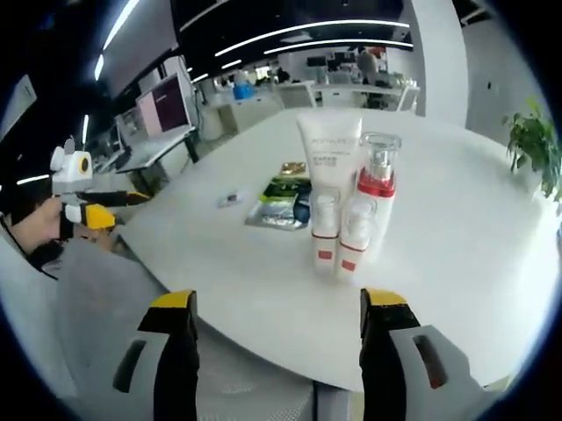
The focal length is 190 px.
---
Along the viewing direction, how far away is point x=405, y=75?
304.5 cm
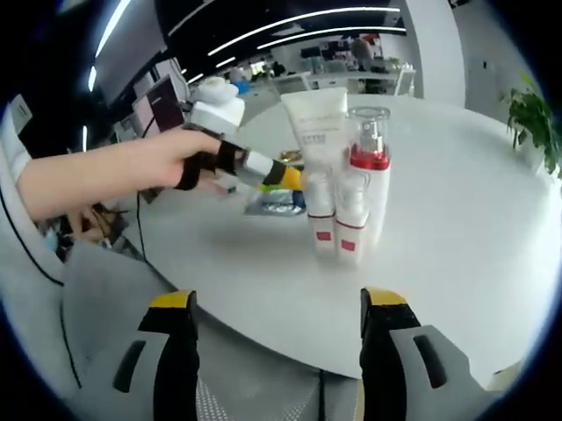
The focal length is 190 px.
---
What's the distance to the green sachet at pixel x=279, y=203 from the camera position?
33.0 cm
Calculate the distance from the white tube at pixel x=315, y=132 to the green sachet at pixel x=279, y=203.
18.4 cm
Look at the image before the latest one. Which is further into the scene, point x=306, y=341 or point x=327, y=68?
point x=327, y=68
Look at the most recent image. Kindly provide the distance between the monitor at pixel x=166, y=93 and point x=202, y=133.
59.1 cm
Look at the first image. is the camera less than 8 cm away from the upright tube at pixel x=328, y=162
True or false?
false
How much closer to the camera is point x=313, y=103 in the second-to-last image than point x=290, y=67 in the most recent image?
193.5 cm
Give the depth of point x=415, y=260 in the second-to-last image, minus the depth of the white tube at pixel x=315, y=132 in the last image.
4.7 cm
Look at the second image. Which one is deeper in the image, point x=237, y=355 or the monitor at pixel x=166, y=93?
the monitor at pixel x=166, y=93
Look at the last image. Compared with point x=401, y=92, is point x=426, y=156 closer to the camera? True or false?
true
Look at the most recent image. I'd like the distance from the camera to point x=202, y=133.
19.1 cm
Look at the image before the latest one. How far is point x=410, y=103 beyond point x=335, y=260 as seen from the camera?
105.4 cm
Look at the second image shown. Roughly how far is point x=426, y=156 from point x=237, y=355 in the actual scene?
50.9 cm
